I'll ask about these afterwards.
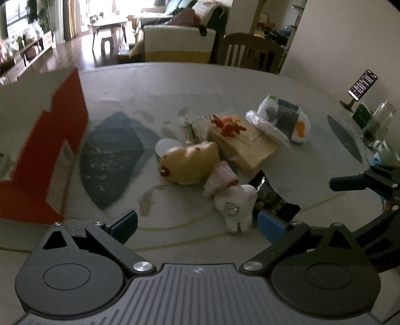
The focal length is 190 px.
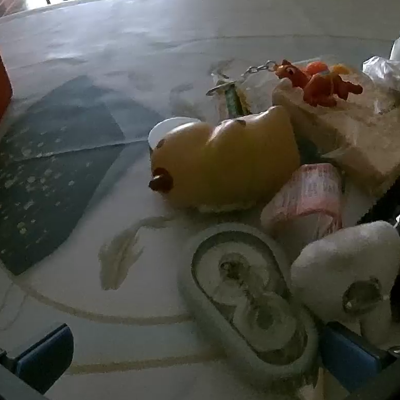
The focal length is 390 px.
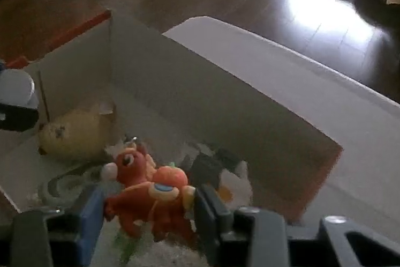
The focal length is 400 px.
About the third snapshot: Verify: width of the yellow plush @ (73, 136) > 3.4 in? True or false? false
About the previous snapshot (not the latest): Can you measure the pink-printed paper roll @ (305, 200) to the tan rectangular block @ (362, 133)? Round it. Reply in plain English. That's roughly 3 in.
